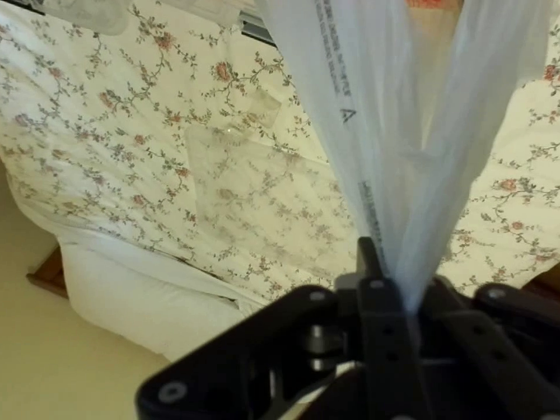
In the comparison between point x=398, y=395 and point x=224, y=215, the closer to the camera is point x=398, y=395.
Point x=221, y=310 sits one hundred forty-four centimetres from the camera.
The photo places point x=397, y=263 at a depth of fourteen centimetres.
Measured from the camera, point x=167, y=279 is one hundred forty-three centimetres away.
